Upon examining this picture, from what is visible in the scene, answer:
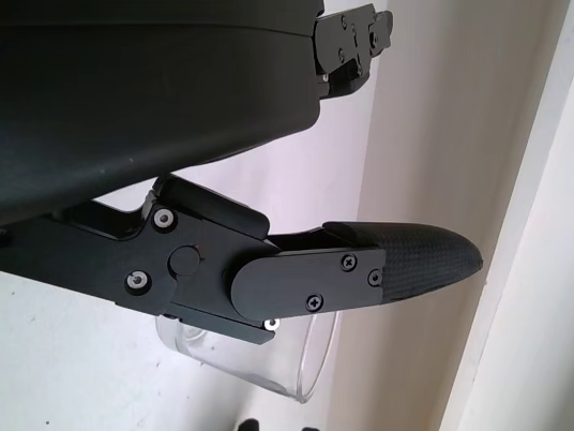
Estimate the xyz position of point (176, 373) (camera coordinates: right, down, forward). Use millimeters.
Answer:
(-80, 114, 303)

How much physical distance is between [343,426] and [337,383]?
100mm

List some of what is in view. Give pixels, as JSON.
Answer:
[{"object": "cup", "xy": [267, 369]}]

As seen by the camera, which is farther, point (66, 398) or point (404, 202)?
point (404, 202)

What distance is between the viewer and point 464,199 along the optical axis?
1.930ft

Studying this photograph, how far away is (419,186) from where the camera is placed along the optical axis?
61.0cm

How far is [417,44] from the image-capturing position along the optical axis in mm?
549

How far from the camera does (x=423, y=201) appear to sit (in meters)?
0.615

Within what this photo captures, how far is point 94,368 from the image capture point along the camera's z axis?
0.228 meters

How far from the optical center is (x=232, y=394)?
39.9 cm

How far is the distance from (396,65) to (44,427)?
0.545 m

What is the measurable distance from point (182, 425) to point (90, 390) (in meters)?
0.123

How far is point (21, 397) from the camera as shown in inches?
7.46

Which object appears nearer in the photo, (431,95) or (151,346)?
(151,346)

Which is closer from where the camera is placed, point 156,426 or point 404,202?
point 156,426

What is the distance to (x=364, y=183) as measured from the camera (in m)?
0.641

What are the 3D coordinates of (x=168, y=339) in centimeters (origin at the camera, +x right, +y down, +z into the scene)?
(-7.9, 8.3, 28.1)

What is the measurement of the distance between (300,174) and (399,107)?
0.779 ft
